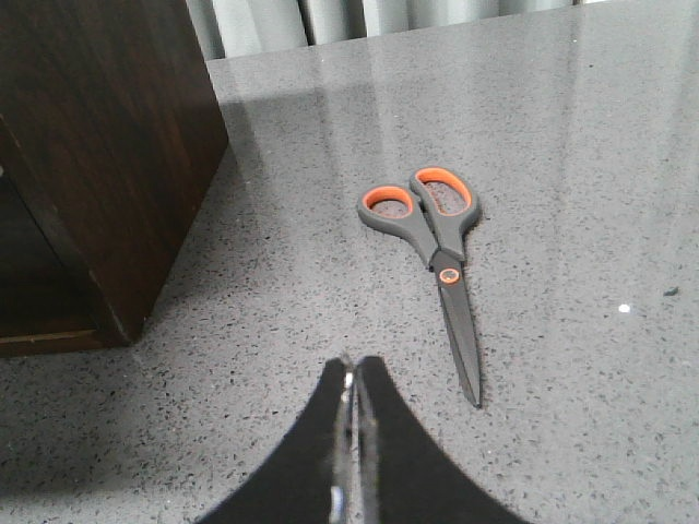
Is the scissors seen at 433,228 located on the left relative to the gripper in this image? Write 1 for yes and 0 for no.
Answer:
0
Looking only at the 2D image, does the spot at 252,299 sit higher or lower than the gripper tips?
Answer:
higher
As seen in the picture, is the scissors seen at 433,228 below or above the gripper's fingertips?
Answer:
above
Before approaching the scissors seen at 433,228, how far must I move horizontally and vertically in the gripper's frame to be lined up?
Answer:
5.4 centimetres right / 3.8 centimetres down
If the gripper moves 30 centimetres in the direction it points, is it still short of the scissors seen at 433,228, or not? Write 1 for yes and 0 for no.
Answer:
0
